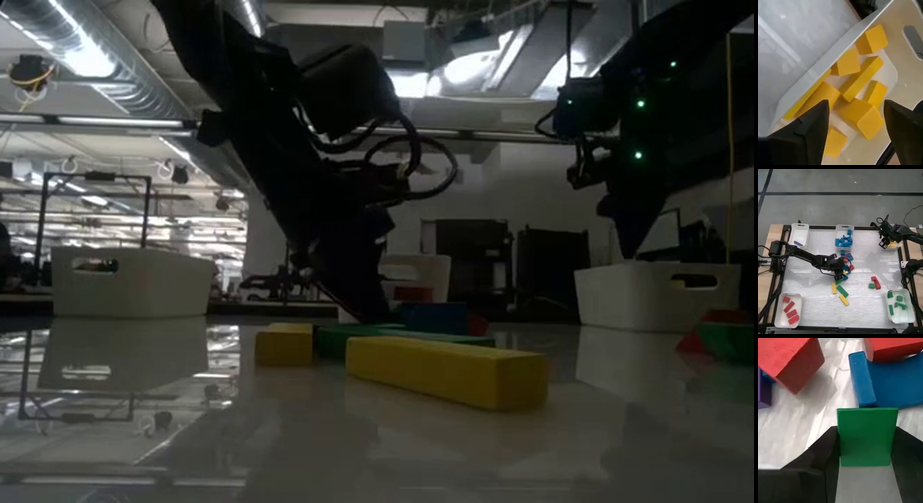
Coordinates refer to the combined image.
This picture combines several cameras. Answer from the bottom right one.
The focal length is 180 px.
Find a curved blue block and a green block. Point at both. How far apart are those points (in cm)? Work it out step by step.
Curved blue block: at (919, 376), depth ≈ 10.7 cm
Green block: at (866, 436), depth ≈ 9.4 cm
Offset in the image plane ≈ 4.8 cm
Depth offset = 10.7 − 9.4 = 1.3 cm
Total distance = √(offset in the image plane² + depth offset²) = √(4.8² + 1.3²) = 5.0 cm
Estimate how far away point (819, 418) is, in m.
0.119
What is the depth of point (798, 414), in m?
0.121
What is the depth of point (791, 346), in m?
0.083
